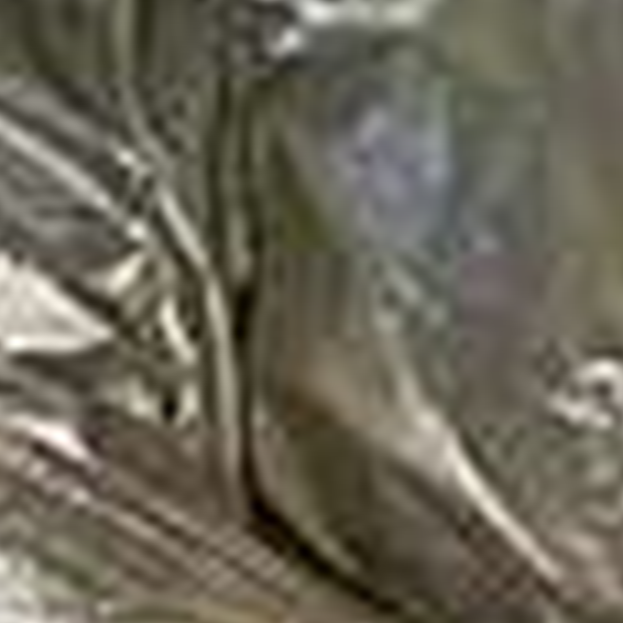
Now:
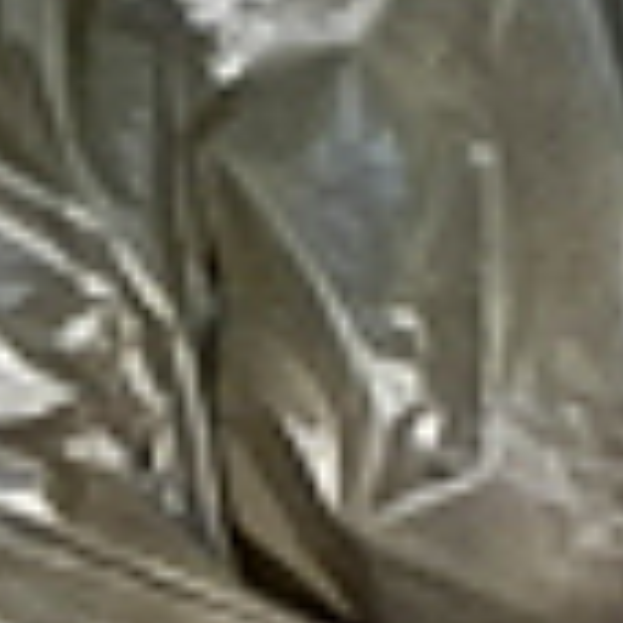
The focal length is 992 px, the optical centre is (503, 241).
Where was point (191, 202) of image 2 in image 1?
[240, 162]
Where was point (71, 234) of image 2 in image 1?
[121, 180]
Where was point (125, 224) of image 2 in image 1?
[172, 172]
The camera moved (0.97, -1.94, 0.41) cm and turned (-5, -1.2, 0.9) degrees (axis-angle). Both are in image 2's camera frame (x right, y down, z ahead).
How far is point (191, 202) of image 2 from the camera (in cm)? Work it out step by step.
Same point in image 1: (240, 162)
Lens distortion: small
Corrected for the turn = (240, 162) rotated by (5, 1.2, -0.9) degrees = (258, 79)
Disparity in y = 79 - 202 = -123 px
Pixels from centre = 79 - 241 = -162 px
Depth = (focal length × move down - pixels from centre × move ahead) / disparity = (992 × (-1.94) - (-162) × 0.41) / (-123) = (-1924.48 - (-66.42)) / (-123) = -1858.06 / (-123) = 15.1 cm
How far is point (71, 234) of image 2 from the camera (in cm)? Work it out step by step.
Same point in image 1: (121, 180)
Lens distortion: small
Corrected for the turn = (121, 180) rotated by (5, 1.2, -0.9) degrees = (140, 99)
Disparity in y = 99 - 234 = -135 px
Pixels from centre = 99 - 241 = -142 px
Depth = (focal length × move down - pixels from centre × move ahead) / disparity = (992 × (-1.94) - (-142) × 0.41) / (-135) = (-1924.48 - (-58.22)) / (-135) = -1866.26 / (-135) = 13.8 cm
